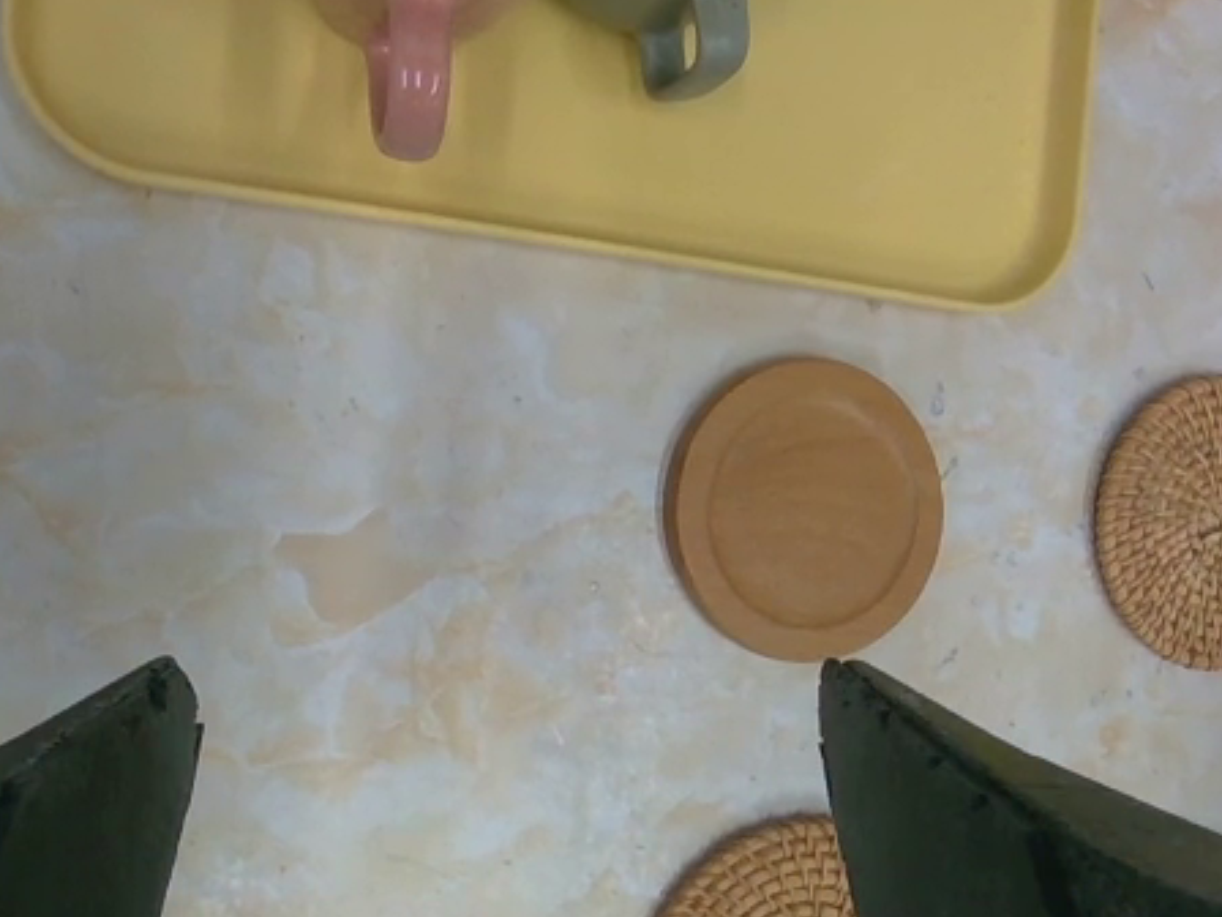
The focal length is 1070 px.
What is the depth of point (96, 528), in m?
0.270
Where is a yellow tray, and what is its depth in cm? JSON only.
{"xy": [890, 154], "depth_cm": 32.1}
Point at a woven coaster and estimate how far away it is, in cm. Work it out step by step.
Location: (1212, 503)
Edge pixels: (1213, 377), (1213, 670)
Span in pixels = 670 − 377 = 293 px
Real span ≈ 9.8 cm
Distance from the camera = focal length × real span / span in pixels = 1070 × 9.8 / 293 = 35.8 cm
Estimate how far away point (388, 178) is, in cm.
28.2
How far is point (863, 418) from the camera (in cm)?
31.8
